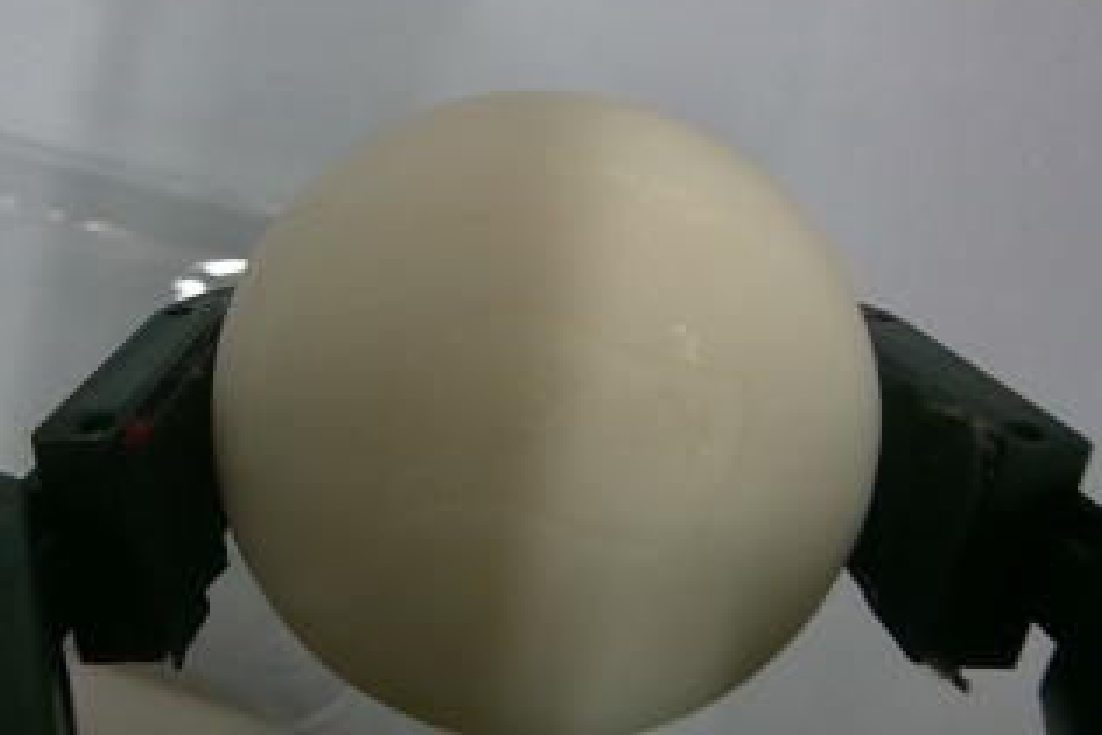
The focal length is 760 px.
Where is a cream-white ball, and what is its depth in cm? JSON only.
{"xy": [547, 404], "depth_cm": 6.5}
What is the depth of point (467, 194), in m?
0.067
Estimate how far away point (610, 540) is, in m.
0.066
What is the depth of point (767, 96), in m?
0.139
